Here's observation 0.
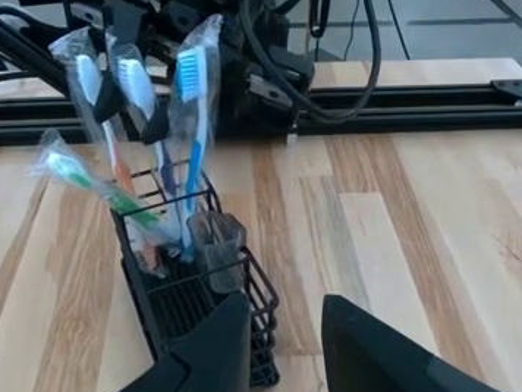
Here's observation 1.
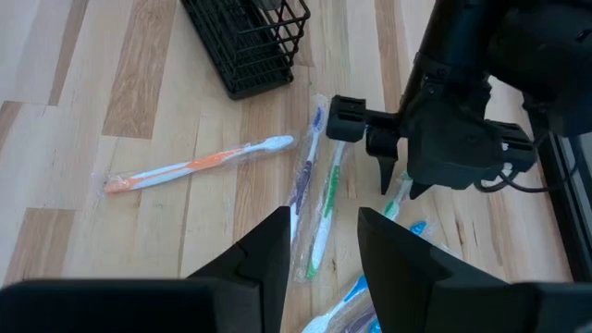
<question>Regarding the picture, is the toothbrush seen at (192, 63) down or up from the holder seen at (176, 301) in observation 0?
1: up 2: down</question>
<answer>1</answer>
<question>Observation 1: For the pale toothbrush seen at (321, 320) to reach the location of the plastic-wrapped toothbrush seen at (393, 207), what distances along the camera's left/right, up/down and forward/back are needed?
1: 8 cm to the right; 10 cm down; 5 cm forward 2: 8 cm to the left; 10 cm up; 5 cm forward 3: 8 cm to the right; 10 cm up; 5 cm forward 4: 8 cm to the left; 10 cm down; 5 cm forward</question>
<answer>3</answer>
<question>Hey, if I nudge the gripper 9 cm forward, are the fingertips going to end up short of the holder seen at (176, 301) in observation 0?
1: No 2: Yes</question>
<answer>2</answer>
